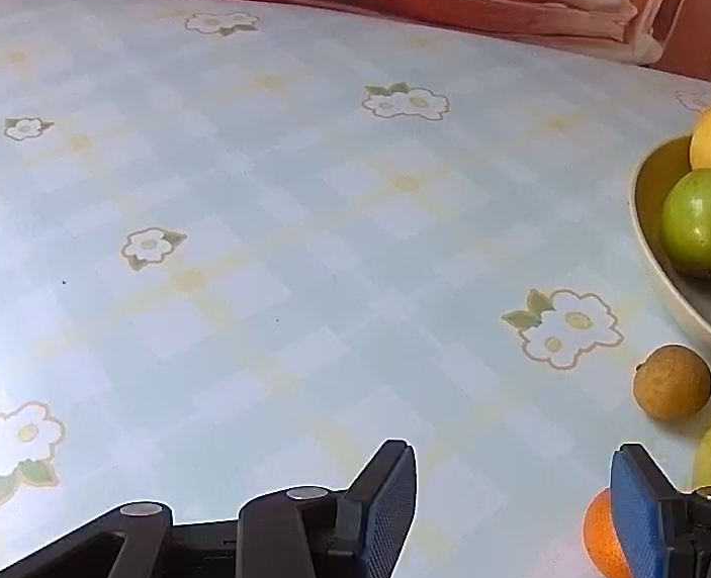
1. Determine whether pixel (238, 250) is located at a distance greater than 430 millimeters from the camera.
no
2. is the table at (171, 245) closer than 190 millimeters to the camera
no
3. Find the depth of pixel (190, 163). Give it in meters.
0.332 meters
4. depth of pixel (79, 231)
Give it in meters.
0.294 meters
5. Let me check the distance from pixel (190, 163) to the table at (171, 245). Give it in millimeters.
55 millimeters
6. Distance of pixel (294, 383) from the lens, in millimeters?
250 millimeters
